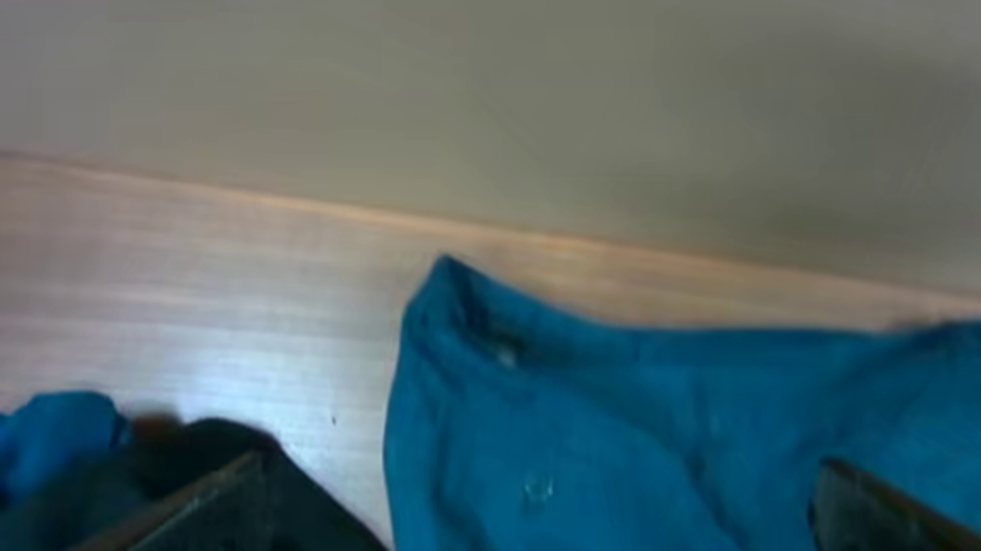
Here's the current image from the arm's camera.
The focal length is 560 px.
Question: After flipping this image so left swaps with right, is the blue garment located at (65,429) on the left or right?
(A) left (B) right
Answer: B

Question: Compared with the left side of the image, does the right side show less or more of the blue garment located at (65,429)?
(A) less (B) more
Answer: A

